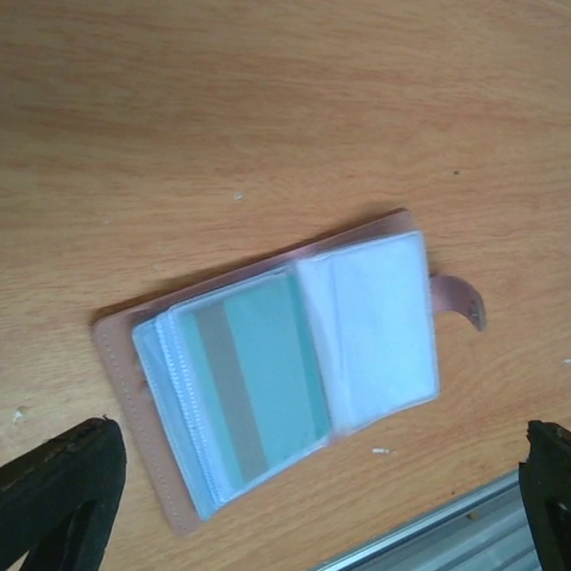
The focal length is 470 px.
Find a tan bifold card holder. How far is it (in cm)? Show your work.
Location: (270, 359)
Edges: (132, 430), (475, 289)
Span in the image = √((475 − 132)² + (430 − 289)²) = 371 px
True span ≈ 17.0 cm
Depth = focal length × true span ÷ span in the image = 470 × 17.0 ÷ 371 = 21.5 cm
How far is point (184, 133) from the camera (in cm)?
17.8
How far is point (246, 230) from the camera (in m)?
0.198
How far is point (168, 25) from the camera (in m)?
0.168
